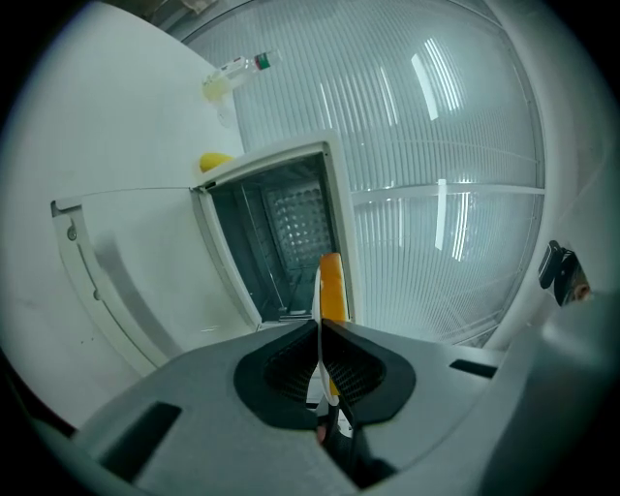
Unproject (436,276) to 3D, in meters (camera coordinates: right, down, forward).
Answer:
(0.536, 0.126, 0.528)

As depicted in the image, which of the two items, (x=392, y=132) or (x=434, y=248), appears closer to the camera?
(x=392, y=132)

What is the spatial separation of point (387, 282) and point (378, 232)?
0.224m

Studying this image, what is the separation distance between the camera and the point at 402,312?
619 mm

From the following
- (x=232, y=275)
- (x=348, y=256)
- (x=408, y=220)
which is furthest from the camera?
(x=408, y=220)

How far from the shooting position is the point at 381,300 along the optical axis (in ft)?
1.969

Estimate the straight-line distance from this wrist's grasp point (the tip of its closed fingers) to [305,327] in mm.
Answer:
24

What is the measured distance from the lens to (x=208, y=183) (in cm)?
19.5

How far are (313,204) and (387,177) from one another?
0.248 m

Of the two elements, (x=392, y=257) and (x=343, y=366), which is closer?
(x=343, y=366)

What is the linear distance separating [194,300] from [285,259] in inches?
13.17

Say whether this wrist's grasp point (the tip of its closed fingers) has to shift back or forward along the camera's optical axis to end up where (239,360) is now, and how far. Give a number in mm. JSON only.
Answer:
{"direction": "back", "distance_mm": 58}

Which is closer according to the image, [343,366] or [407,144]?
[343,366]

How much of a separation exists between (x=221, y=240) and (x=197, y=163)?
0.171m

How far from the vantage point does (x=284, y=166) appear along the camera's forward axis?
197 mm

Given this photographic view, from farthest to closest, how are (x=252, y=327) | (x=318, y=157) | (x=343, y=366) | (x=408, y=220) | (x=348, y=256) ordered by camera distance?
(x=408, y=220) > (x=252, y=327) > (x=348, y=256) > (x=318, y=157) > (x=343, y=366)

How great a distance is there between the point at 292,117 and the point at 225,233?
0.399 m

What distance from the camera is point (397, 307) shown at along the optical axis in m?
0.609

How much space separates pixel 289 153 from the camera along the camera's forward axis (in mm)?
170

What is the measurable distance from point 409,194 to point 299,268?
1.495ft

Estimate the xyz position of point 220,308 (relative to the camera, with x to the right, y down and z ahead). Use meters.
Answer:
(-0.192, 0.124, 0.257)

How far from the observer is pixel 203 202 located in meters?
0.216

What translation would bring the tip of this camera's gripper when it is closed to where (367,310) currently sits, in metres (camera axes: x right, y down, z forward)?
(0.240, 0.239, 0.520)

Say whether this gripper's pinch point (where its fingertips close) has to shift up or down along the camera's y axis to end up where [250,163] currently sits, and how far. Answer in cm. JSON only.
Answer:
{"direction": "up", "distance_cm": 17.0}

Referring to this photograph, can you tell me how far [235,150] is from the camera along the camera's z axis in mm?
361

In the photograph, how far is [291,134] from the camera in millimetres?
379

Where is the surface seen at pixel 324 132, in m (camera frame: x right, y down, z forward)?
(0.012, -0.146, 0.156)
